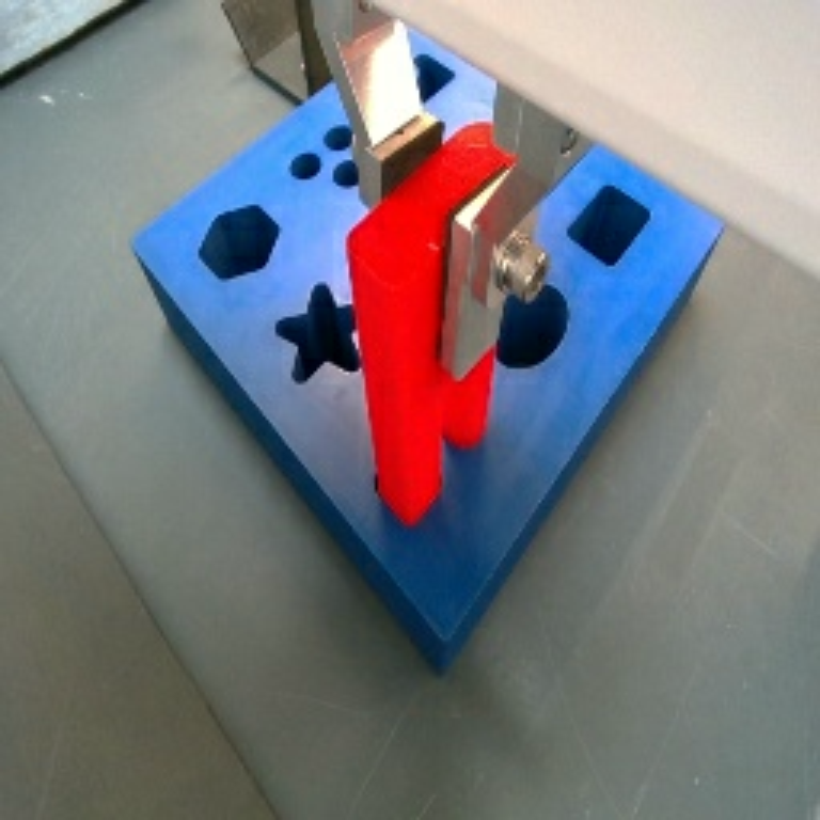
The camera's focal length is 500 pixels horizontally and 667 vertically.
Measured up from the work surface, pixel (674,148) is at 19.1 centimetres.
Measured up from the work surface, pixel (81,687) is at 3.7 centimetres.
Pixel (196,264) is 4.8 centimetres above the work surface.
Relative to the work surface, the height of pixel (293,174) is 4.4 centimetres.
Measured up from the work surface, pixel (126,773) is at 3.8 centimetres.
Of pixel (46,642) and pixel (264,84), pixel (264,84) is lower.
